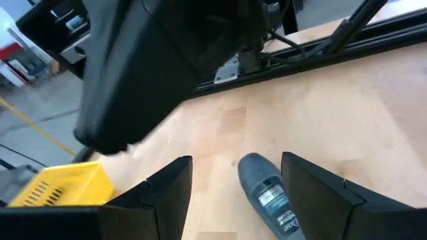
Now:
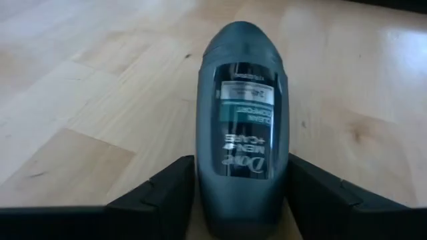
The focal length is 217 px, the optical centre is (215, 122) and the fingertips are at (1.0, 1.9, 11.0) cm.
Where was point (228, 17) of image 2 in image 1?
[242, 123]
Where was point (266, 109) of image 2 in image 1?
[283, 196]
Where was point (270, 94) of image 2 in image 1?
[279, 187]
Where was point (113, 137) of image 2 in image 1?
[221, 227]
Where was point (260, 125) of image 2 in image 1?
[285, 205]
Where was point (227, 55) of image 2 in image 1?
[255, 182]
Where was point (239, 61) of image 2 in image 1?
[262, 181]
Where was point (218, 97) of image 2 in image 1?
[262, 206]
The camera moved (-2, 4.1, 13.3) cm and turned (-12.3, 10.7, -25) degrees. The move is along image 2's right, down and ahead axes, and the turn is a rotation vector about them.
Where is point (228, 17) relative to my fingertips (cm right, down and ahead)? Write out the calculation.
In image 1: (242, 123)
Lens distortion: small
With the camera's turn undone = (242, 123) rotated by (12.3, -10.7, 25) degrees = (210, 80)
Parallax in y = 80 - 17 = 63 px
Pixels from centre = 80 - 122 = -42 px
Depth = (focal length * move down - pixels from centre * move ahead) / parallax = (217 * 4.1 - (-42) * 13.3) / 63 = (889.7 - (-558.6)) / 63 = 1448.3 / 63 = 23.0 cm
Right of the camera = (x - centre x) * depth / focal length = (228 - 215) * 23.0 / 217 = 1.4 cm
Down from the camera = (y - centre y) * depth / focal length = (17 - 122) * 23.0 / 217 = -11.1 cm
From the fingertips = (right, down, depth) - fingertips = (1.4, -11.1, 23.0) - (1.0, 1.9, 11.0) = (0.4, -13.0, 12.0) cm
Would the fingertips close on that exact spot? no
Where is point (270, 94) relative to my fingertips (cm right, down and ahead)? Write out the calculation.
In image 1: (279, 187)
Lens distortion: small
With the camera's turn undone = (279, 187) rotated by (12.3, -10.7, 25) degrees = (215, 150)
Parallax in y = 150 - 94 = 56 px
Pixels from centre = 150 - 122 = 28 px
Depth = (focal length * move down - pixels from centre * move ahead) / parallax = (217 * 4.1 - 28 * 13.3) / 56 = (889.7 - 372.4) / 56 = 517.3 / 56 = 9.2 cm
Right of the camera = (x - centre x) * depth / focal length = (270 - 215) * 9.2 / 217 = 2.3 cm
Down from the camera = (y - centre y) * depth / focal length = (94 - 122) * 9.2 / 217 = -1.2 cm
From the fingertips = (right, down, depth) - fingertips = (2.3, -1.2, 9.2) - (1.0, 1.9, 11.0) = (1.3, -3.1, -1.8) cm
Would the fingertips close on that exact spot? no
